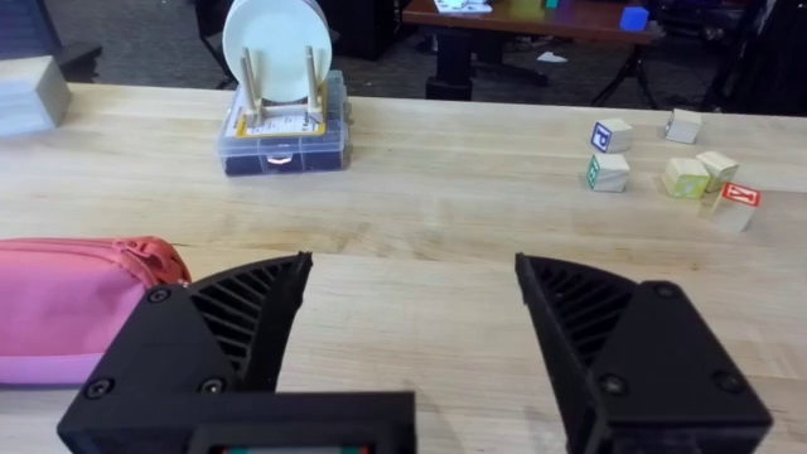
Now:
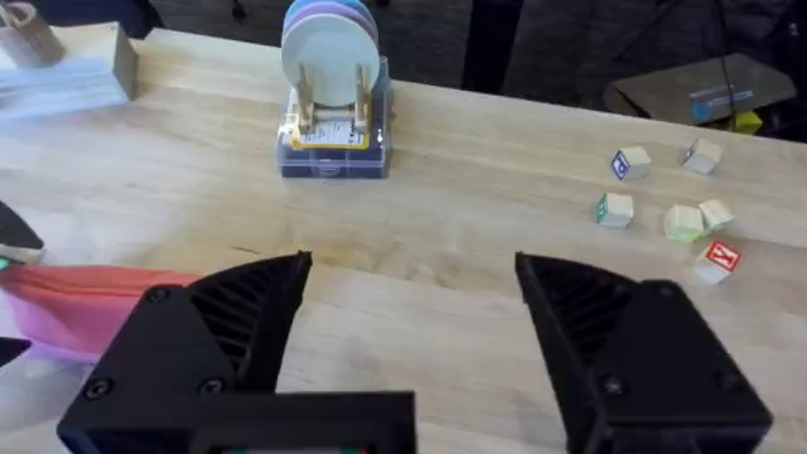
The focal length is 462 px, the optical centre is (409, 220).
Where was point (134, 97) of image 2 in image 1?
[60, 124]
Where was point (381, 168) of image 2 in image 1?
[340, 154]
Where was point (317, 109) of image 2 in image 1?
[265, 104]
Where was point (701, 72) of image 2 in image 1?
hidden
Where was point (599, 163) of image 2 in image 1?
[577, 142]
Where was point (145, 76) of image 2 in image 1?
[77, 108]
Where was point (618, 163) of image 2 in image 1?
[598, 136]
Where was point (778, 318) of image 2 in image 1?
out of view
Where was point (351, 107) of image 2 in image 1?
[303, 101]
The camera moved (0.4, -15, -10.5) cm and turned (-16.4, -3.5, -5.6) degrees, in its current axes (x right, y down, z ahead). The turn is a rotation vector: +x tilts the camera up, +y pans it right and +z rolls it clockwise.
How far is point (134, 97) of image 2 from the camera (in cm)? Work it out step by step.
Same point in image 1: (60, 124)
Lens distortion: small
With the camera's turn undone = (60, 124) rotated by (16.4, 3.5, 5.6) degrees = (83, -55)
Disparity in y = -55 - 97 = -152 px
Pixels from centre = -55 - 220 = -275 px
Depth = (focal length * move down - pixels from centre * move ahead) / disparity = (462 * (-15) - (-275) * (-10.5)) / (-152) = (-6930 - 2887.5) / (-152) = -9817.5 / (-152) = 64.6 cm
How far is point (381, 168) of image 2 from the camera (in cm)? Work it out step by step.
Same point in image 1: (340, 154)
Lens distortion: small
With the camera's turn undone = (340, 154) rotated by (16.4, 3.5, 5.6) degrees = (378, 5)
Disparity in y = 5 - 168 = -163 px
Pixels from centre = 5 - 220 = -215 px
Depth = (focal length * move down - pixels from centre * move ahead) / disparity = (462 * (-15) - (-215) * (-10.5)) / (-163) = (-6930 - 2257.5) / (-163) = -9187.5 / (-163) = 56.4 cm
